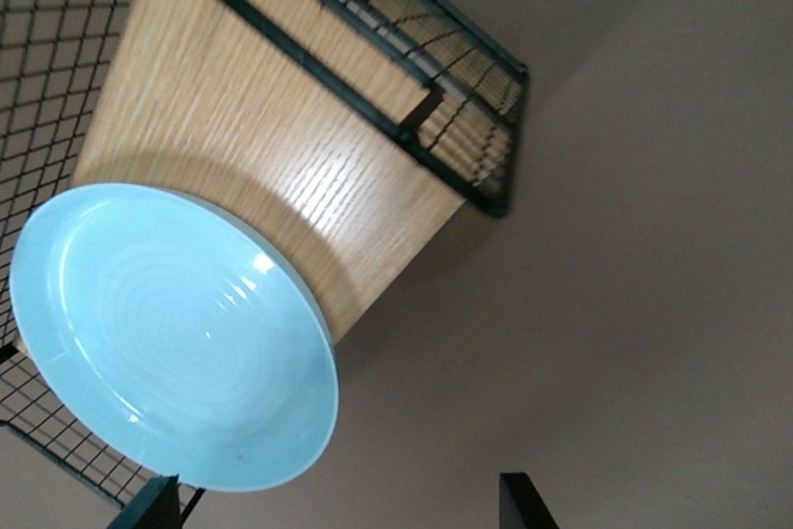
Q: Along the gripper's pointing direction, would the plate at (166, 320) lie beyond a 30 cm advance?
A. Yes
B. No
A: B
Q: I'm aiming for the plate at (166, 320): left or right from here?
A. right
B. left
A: B
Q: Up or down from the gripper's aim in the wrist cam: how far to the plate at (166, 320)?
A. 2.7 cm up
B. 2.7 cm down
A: A
